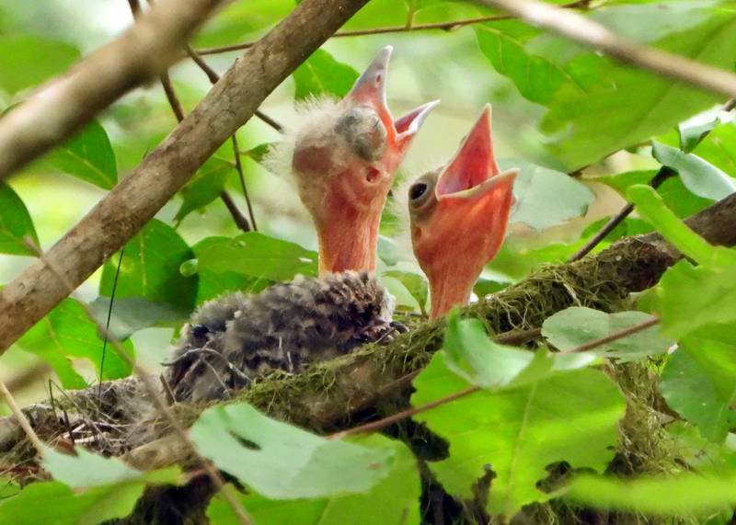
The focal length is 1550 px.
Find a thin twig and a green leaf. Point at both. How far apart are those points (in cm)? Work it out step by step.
Thin twig: pixel (477, 389), depth ≈ 38.9 cm
Green leaf: pixel (520, 431), depth ≈ 39.8 cm
Gap across the image ≈ 1.7 cm
Depth gap = 39.8 − 38.9 = 0.9 cm
Straight-line distance = √(gap across the image² + depth gap²) = √(1.7² + 0.9²) = 1.9 cm
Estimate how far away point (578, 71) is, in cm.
58.2
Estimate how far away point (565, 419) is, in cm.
39.4
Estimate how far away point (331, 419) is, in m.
0.485
